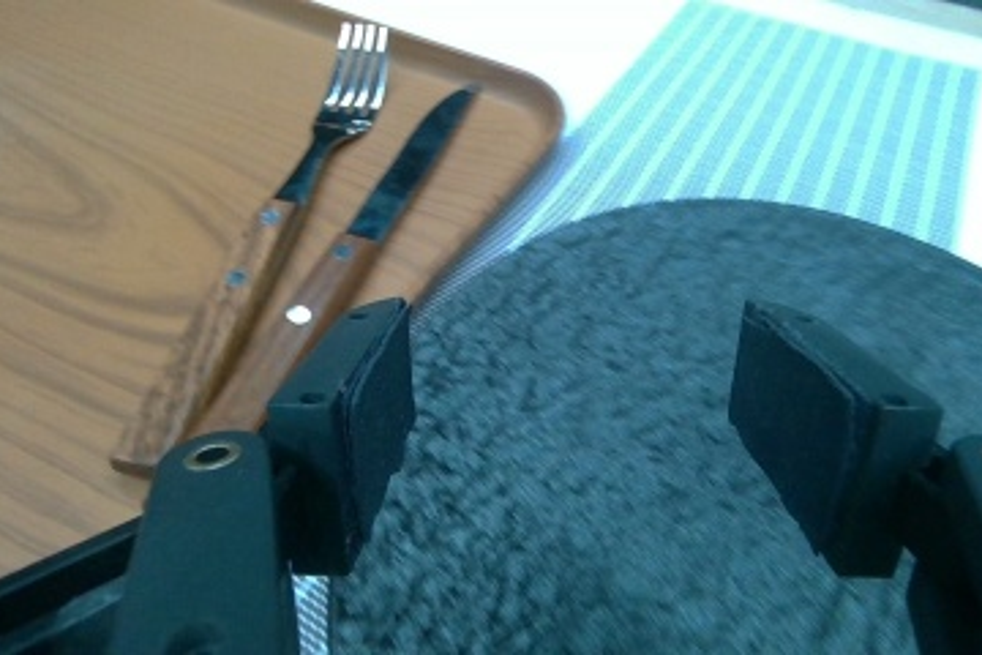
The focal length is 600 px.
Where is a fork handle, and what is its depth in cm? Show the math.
Position in the image: (205, 347)
Edges: (189, 325), (236, 353)
Size in pixels = sqrt((236 - 189)^2 + (353 - 325)^2) = 55 px
Physical size ≈ 1.5 cm
Depth = focal length * physical size / size in pixels = 600 * 1.5 / 55 = 16.4 cm
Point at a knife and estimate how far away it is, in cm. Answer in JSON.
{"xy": [235, 413], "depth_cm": 15.0}
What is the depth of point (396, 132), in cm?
24.1
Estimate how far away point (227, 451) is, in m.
0.065
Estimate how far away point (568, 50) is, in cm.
29.1
